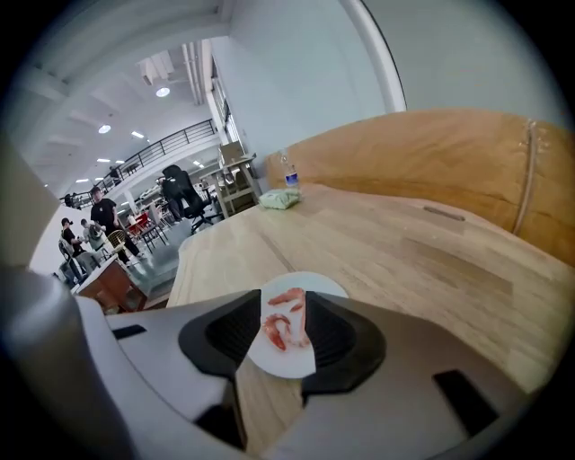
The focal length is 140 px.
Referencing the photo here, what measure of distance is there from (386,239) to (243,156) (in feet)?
5.208

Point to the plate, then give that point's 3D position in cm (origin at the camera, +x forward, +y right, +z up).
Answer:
(290, 351), at (13.3, 0.4, -15.5)

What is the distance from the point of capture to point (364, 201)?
42.1cm

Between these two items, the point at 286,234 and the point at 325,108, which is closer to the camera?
the point at 286,234

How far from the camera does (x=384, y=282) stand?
175 millimetres

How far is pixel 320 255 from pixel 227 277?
0.711 ft

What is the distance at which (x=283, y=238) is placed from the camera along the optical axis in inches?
14.64

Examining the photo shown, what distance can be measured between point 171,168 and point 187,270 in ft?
7.097

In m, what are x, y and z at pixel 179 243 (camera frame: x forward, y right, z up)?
(2.326, -2.201, -0.344)

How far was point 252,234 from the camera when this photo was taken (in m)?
0.448

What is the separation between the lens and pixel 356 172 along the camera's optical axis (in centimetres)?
53.2

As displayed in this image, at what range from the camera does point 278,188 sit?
1.342m

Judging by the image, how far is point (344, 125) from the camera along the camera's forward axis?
1.554 feet

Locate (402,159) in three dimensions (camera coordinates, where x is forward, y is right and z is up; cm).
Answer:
(33.7, 37.7, 22.1)

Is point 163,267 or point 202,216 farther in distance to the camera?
point 202,216

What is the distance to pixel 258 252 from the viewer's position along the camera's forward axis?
0.349 meters

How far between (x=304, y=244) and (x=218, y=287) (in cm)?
22.0

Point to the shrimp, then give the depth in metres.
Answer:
(278, 331), 0.161 metres

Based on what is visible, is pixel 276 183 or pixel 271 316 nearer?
pixel 271 316
